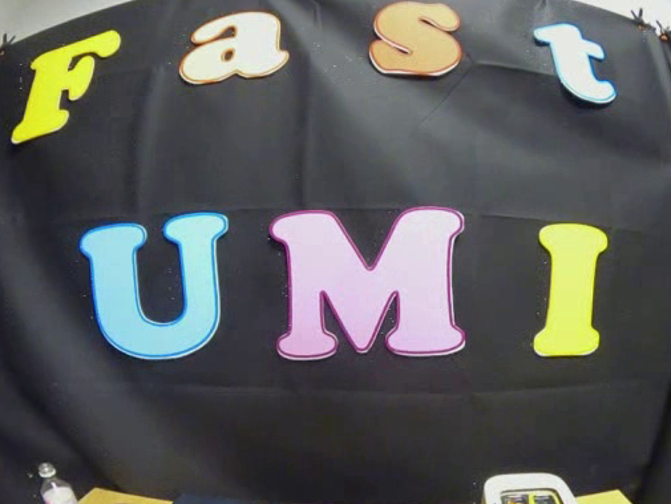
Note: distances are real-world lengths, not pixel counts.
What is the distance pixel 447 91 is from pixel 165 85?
587mm

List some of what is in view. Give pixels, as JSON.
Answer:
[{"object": "clear bottle", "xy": [60, 503]}]

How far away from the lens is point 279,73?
83.6 centimetres

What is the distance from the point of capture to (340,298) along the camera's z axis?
808 mm

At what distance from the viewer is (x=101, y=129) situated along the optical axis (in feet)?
2.69

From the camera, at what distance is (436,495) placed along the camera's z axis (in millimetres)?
758

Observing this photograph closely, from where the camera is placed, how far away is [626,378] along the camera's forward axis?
0.79m

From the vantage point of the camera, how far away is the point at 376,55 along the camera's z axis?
2.764 feet

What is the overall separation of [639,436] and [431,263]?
0.73 meters

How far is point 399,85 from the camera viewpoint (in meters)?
0.84

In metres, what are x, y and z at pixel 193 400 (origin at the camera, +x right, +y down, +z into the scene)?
(-0.291, 0.325, 0.787)

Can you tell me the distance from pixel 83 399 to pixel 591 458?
46.05 inches

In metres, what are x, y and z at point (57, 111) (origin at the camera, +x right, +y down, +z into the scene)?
(-0.654, -0.422, 0.825)

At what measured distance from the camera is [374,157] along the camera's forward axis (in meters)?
0.83

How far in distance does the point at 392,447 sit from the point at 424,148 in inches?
27.02
